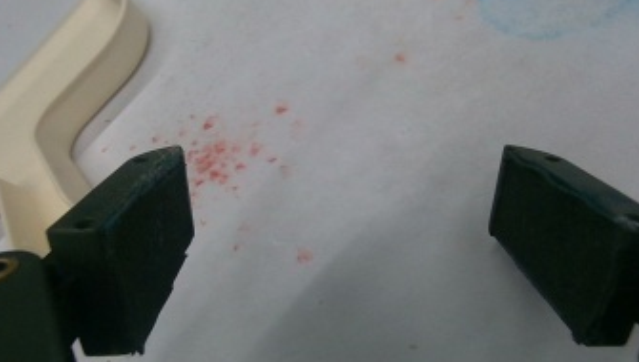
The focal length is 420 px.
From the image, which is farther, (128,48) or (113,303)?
(128,48)

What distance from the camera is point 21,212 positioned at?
0.16 m

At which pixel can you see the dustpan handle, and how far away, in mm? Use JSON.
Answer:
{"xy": [20, 151], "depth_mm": 210}

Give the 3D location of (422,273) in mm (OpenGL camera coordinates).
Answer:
(27, -24, -108)

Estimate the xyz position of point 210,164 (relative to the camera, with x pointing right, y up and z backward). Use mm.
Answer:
(-40, 6, -155)

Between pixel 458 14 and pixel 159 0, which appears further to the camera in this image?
pixel 159 0

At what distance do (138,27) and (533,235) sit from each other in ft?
0.64

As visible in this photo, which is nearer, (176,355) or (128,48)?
(176,355)

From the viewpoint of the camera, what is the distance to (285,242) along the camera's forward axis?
128 millimetres

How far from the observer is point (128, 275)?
0.07m

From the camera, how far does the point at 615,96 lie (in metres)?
0.11

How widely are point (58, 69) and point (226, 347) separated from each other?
0.20 m

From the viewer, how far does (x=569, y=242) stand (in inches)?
2.87

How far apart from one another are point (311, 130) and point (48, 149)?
0.12 m

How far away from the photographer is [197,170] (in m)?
0.16

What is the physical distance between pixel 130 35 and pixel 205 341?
0.484 ft

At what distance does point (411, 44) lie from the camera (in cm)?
14.4

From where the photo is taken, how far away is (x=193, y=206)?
14.9cm
